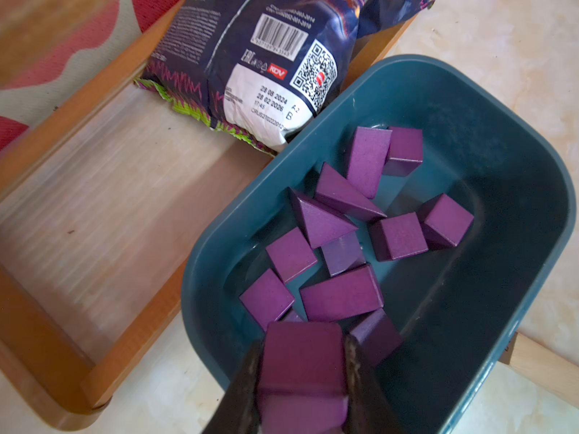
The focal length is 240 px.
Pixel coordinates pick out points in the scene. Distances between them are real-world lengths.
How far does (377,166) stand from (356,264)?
0.248 ft

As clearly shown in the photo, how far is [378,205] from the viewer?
21.5 centimetres

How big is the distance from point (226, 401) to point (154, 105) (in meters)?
0.25

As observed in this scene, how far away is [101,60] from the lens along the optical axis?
0.23 m

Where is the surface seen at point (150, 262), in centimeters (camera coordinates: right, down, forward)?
(-11.5, 3.5, 20.6)

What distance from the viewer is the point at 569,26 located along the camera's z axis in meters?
0.26

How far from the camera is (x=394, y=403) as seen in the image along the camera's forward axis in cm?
16.1

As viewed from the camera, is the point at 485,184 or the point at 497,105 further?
the point at 485,184

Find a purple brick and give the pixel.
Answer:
(302, 364)

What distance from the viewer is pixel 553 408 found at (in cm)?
18.5

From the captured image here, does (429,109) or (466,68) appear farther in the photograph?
(466,68)

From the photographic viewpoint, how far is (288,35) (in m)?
0.16

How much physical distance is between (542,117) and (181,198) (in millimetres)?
361

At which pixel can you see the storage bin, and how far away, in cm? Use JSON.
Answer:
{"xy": [517, 180], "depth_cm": 17.5}

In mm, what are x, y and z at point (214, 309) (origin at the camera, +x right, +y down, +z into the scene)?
(-51, 58, 168)

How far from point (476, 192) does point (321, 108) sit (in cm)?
15.2

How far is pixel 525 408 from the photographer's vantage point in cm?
18.5

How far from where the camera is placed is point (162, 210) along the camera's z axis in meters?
0.21

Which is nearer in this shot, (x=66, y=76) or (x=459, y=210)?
(x=459, y=210)
